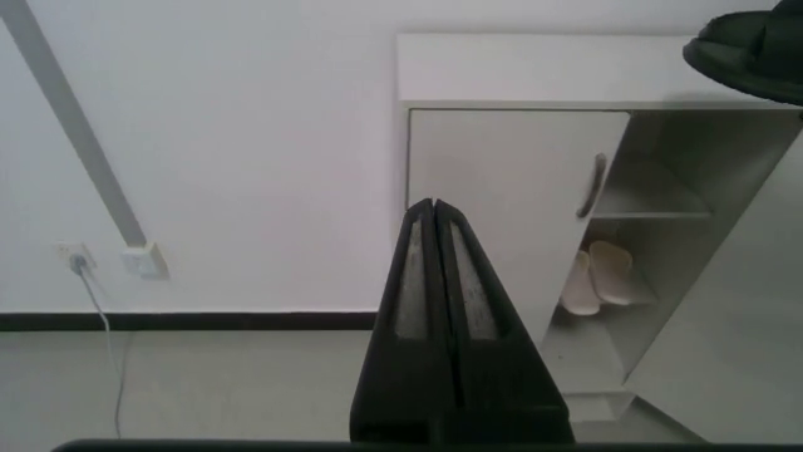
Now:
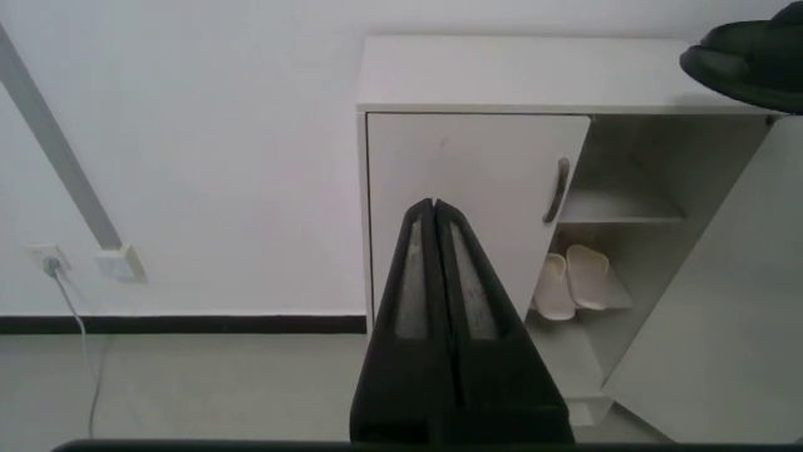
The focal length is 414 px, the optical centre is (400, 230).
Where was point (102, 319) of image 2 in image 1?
[126, 316]
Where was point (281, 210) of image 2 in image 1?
[305, 207]
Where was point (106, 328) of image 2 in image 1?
[129, 325]
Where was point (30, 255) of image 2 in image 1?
[57, 253]
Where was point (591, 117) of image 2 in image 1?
[630, 113]
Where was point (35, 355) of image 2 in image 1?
[61, 352]
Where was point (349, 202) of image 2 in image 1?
[372, 199]
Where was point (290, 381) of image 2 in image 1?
[311, 376]
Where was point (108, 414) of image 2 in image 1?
[131, 411]
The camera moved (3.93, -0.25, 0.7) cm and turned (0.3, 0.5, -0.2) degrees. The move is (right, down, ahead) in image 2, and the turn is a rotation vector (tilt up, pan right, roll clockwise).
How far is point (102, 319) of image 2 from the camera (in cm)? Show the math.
Same point in image 1: (126, 316)
Lens distortion: small
Without the rotation = (126, 316) rotated by (-0.3, -0.5, 0.2) degrees = (120, 318)
Disparity in x = 120 - 102 = 18 px
Pixels from centre = 120 - 400 = -280 px
Depth = (focal length · move right - pixels from centre · move ahead) / disparity = (414 · 3.93 - (-280) · 0.7) / 18 = (1627.02 - (-196)) / 18 = 1823.02 / 18 = 101.3 cm
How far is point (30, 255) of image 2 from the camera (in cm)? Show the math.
Same point in image 1: (57, 253)
Lens distortion: small
Without the rotation = (57, 253) rotated by (-0.3, -0.5, 0.2) degrees = (51, 254)
Disparity in x = 51 - 30 = 21 px
Pixels from centre = 51 - 400 = -349 px
Depth = (focal length · move right - pixels from centre · move ahead) / disparity = (414 · 3.93 - (-349) · 0.7) / 21 = (1627.02 - (-244.3)) / 21 = 1871.32 / 21 = 89.1 cm
